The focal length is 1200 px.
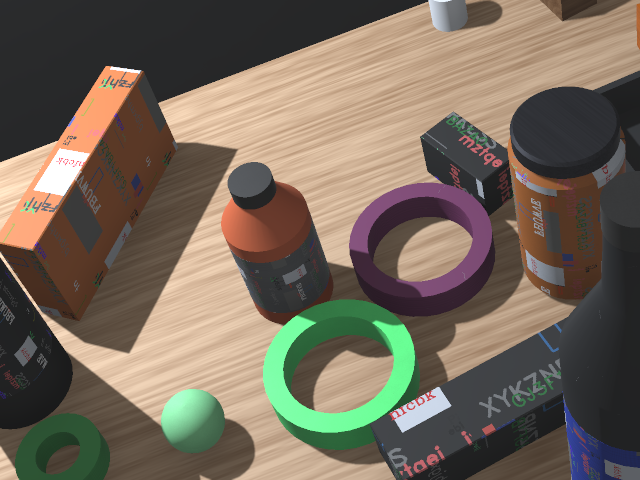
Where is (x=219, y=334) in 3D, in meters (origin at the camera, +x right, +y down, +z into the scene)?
(-0.073, 0.069, 0.875)

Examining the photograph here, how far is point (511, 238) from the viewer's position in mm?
872

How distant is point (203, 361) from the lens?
0.863 m

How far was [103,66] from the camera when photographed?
133.3cm

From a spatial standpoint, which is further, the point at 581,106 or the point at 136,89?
the point at 136,89

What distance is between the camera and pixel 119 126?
0.912 metres

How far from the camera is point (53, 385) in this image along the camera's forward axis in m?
0.854

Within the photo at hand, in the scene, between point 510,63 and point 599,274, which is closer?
point 599,274

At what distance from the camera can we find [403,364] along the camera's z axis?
2.620ft

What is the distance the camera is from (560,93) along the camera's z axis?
0.752 metres

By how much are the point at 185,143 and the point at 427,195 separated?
0.754ft

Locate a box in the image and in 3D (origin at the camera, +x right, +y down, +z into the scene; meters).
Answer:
(468,161), at (0.107, -0.057, 0.870)

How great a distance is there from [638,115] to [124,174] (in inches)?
15.56

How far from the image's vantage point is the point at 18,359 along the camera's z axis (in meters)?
0.813

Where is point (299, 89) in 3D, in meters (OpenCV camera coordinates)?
(-0.017, -0.126, 1.012)

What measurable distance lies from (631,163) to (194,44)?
613 mm

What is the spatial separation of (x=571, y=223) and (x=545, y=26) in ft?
0.960
